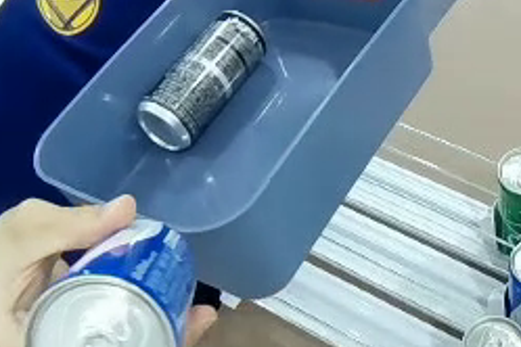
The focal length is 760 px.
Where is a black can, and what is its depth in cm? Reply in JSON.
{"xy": [229, 49], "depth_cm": 58.3}
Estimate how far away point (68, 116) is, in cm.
52.2
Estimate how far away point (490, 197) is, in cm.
79.4
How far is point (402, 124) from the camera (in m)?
0.857
